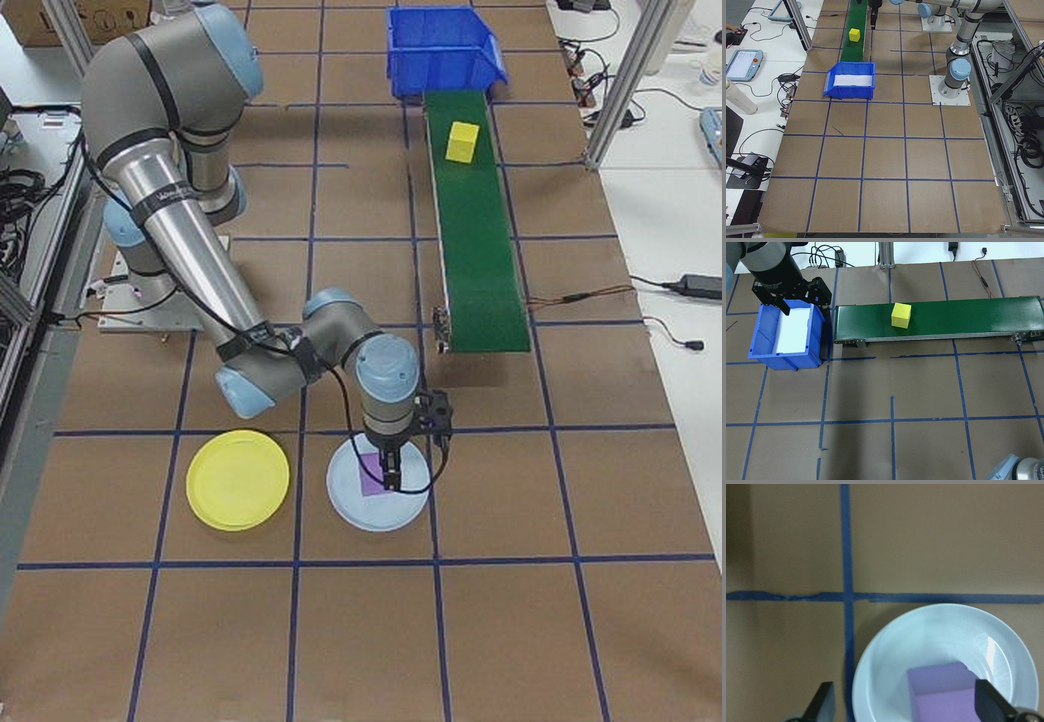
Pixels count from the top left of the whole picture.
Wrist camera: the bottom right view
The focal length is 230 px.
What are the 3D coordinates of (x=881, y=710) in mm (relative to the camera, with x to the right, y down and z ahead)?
(-6, 120, 254)

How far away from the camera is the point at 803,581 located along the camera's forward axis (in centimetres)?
24.0

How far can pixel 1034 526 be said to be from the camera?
0.823 feet

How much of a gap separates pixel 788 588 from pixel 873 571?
90mm

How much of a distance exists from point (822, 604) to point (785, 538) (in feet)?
0.255

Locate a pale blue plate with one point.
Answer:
(890, 657)

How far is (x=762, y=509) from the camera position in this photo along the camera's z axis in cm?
23.3

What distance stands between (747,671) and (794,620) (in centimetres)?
7.5

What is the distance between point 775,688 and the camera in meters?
0.247

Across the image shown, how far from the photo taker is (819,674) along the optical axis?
24.8 centimetres

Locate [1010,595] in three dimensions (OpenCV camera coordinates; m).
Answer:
(0.136, -0.008, 0.252)

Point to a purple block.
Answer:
(940, 692)

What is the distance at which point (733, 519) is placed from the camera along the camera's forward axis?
23.3 cm

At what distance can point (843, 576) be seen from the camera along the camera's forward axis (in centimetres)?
24.2

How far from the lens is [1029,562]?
25.1cm

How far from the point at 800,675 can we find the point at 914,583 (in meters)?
0.158
